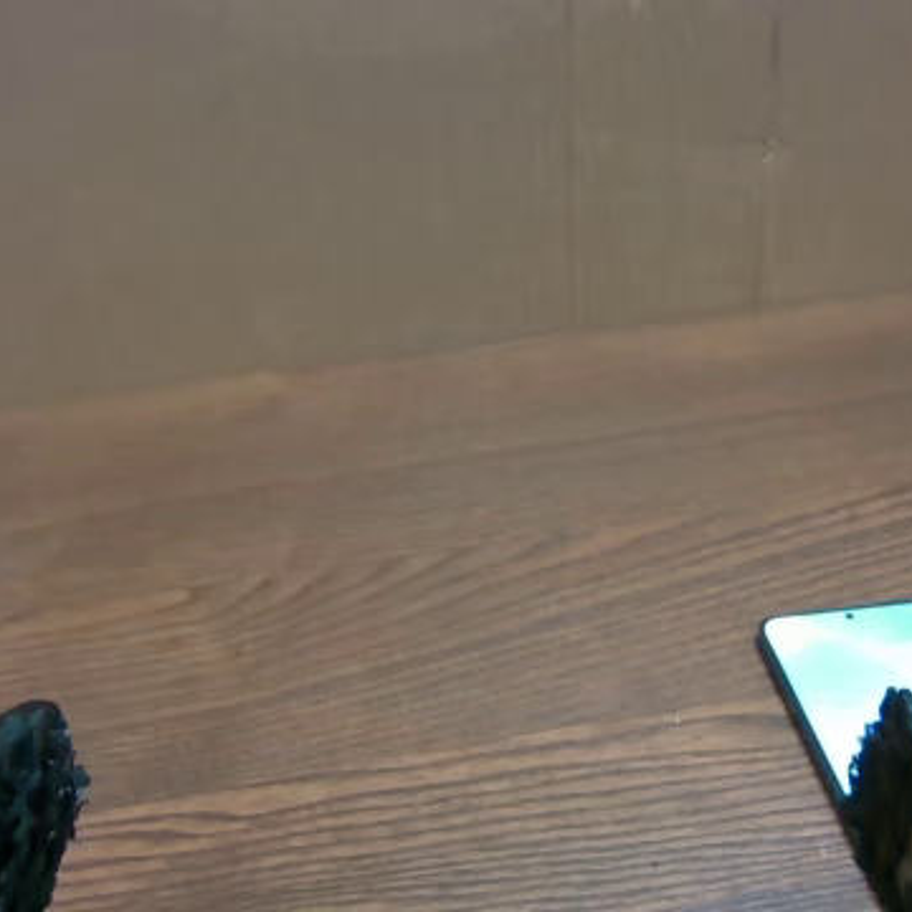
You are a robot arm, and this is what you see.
Is the fingertip distance to the phone shorter than 200mm?
(1) Yes
(2) No
(2) No
